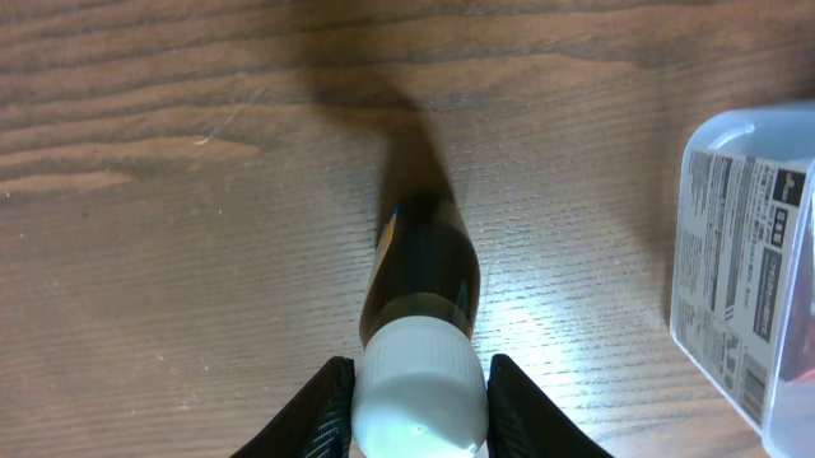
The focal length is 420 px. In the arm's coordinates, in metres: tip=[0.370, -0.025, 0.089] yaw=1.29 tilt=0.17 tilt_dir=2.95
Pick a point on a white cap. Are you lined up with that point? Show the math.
White cap: at (420, 388)
Where the gripper would land: (406, 376)
Gap right in the picture ≈ 0.003 m
Gap up in the picture ≈ 0.009 m (measured parallel to the ground, though from here the point appears below the landing spot)
Picture right, in the arm's axes = (cos(yaw), sin(yaw)) = (cos(1.29), sin(1.29)) = (0.277, 0.961)
Picture up, in the arm's axes = (-sin(yaw), cos(yaw)) = (-0.961, 0.277)
Move = gap right * picture right + gap up * picture up = 0.003 * (0.277, 0.961) + 0.009 * (-0.961, 0.277) = (-0.008, 0.005) m
New position = tip + move = (0.370, -0.025) + (-0.008, 0.005) = (0.362, -0.020) m
Length of the move = sqrt((-0.008)^2 + 0.005^2) = 0.009 m
Lined up (within 0.02 m)? 0.009 < 0.02, so yes
